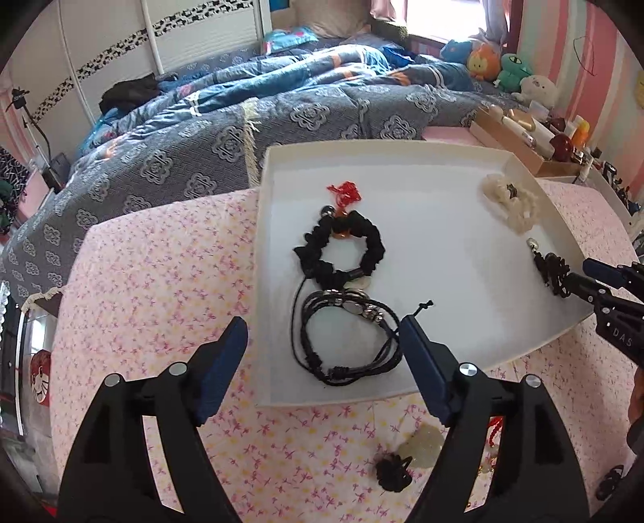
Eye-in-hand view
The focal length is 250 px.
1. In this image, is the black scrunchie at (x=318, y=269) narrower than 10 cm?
Yes
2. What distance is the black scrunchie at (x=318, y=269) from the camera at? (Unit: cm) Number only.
18
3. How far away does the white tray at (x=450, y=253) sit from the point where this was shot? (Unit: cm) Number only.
20
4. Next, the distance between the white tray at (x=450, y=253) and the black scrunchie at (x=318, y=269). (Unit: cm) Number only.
12
